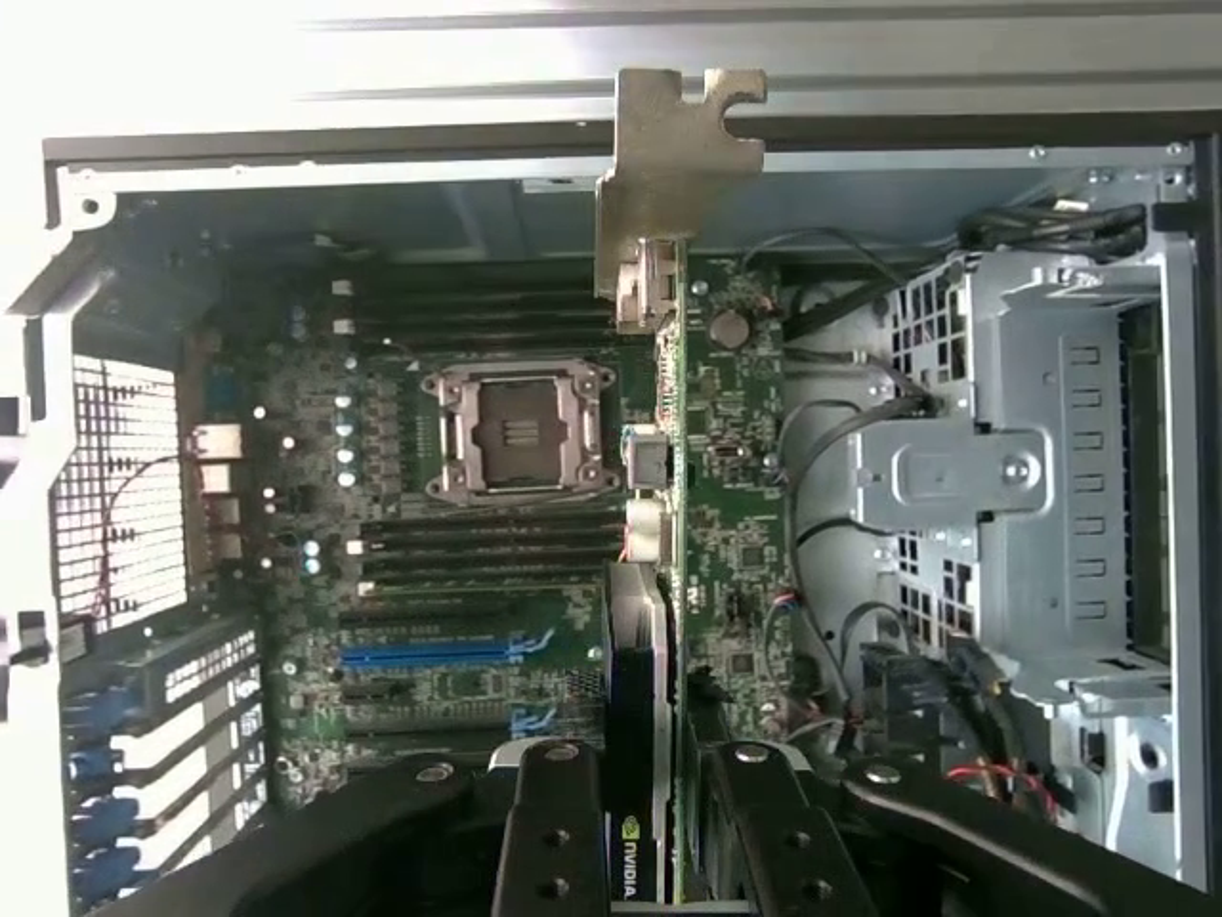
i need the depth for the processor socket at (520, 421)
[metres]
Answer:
0.401 metres
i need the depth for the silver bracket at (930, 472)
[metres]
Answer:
0.329 metres
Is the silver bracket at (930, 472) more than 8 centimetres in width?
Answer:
No
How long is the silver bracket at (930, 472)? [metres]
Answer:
0.084 metres
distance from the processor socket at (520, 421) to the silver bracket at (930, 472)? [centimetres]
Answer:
20.3 centimetres
